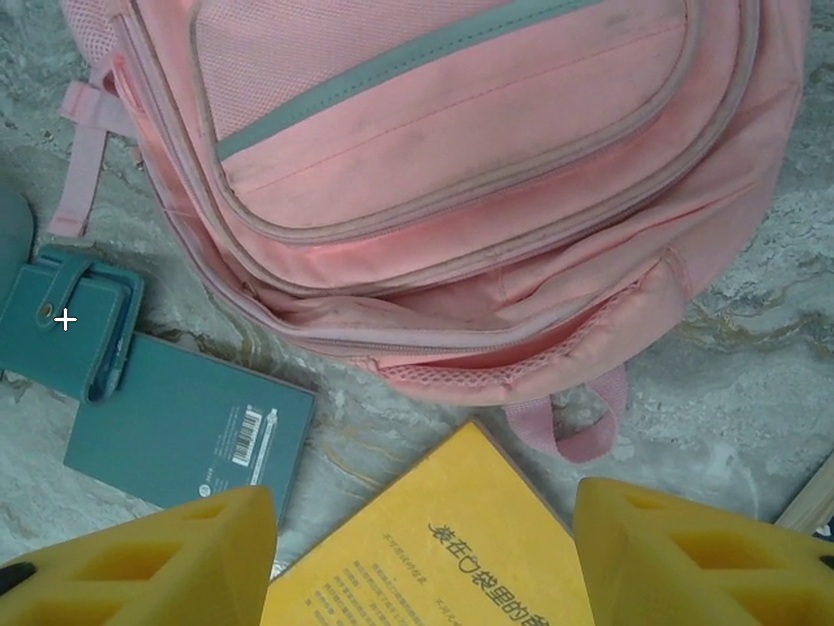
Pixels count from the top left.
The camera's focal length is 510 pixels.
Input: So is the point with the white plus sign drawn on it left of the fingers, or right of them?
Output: left
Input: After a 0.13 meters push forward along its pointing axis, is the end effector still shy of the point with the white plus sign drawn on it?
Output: yep
